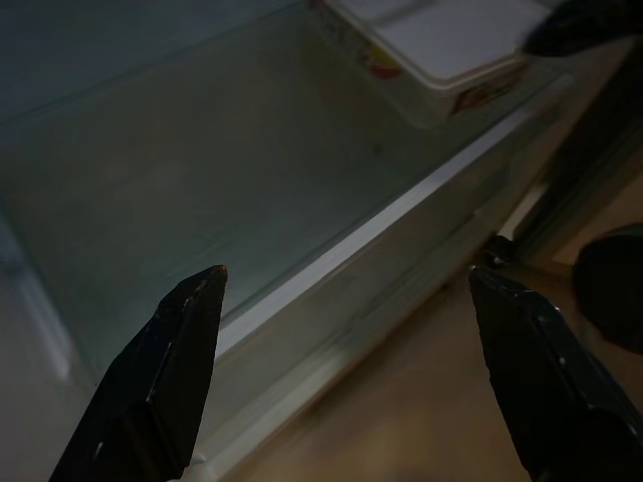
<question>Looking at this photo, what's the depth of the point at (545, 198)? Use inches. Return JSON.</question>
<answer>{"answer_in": 20.4}</answer>
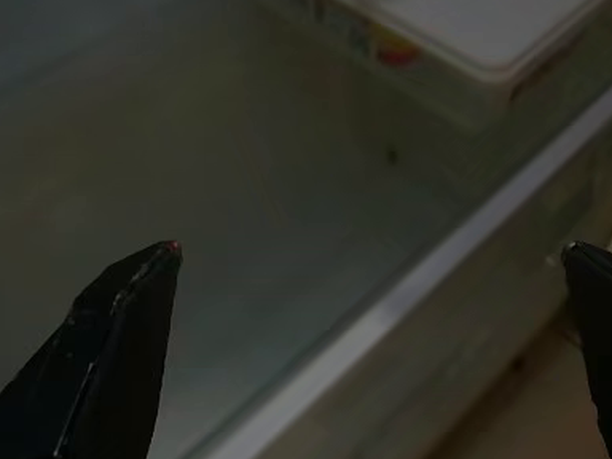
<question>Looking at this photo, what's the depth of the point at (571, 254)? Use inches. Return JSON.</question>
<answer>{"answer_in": 4.0}</answer>
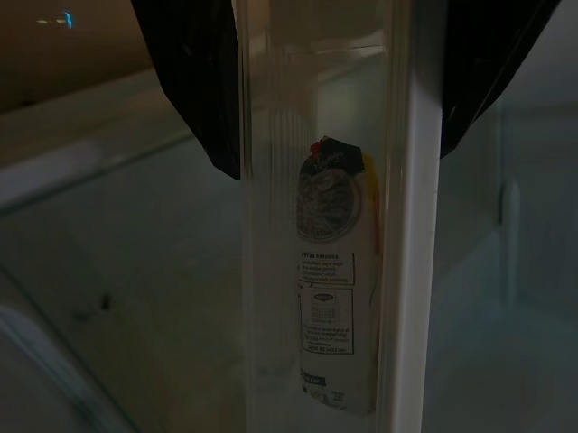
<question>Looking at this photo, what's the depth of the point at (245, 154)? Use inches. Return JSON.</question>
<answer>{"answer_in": 3.7}</answer>
